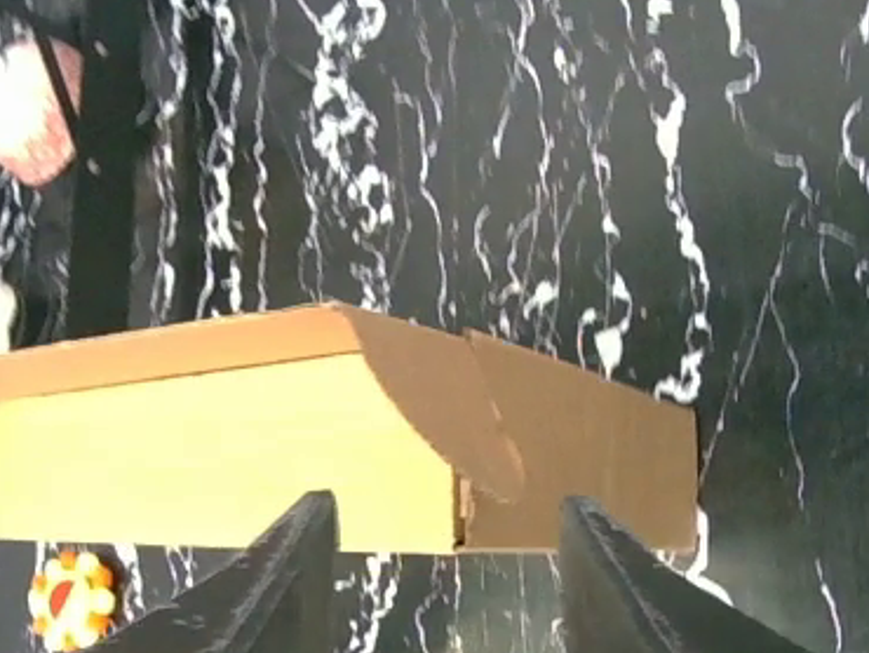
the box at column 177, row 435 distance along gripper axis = 4.6 in
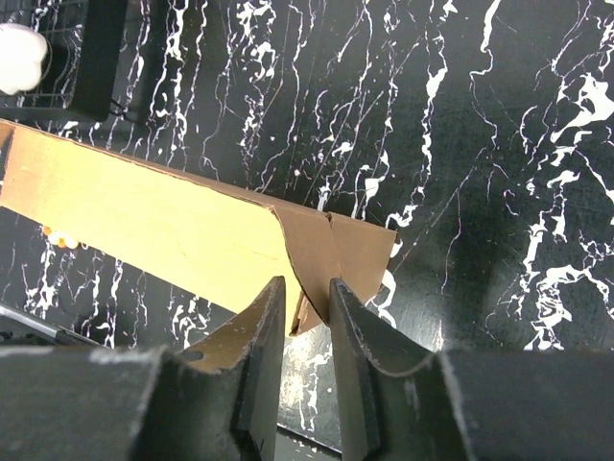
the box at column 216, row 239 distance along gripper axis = 1.8 in
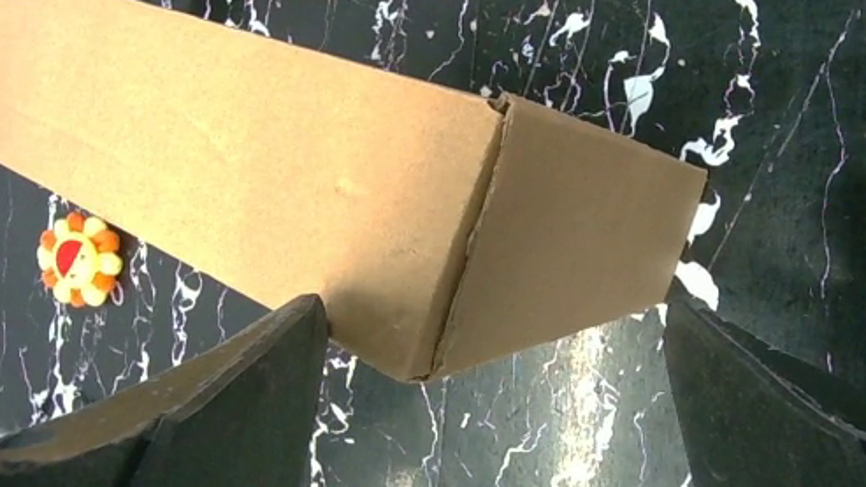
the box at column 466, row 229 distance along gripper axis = 0.3 in
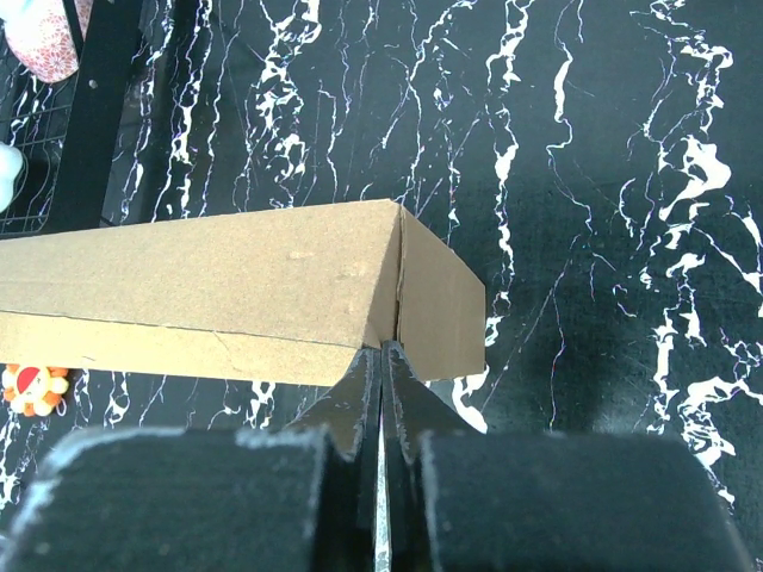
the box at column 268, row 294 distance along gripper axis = 0.6 in
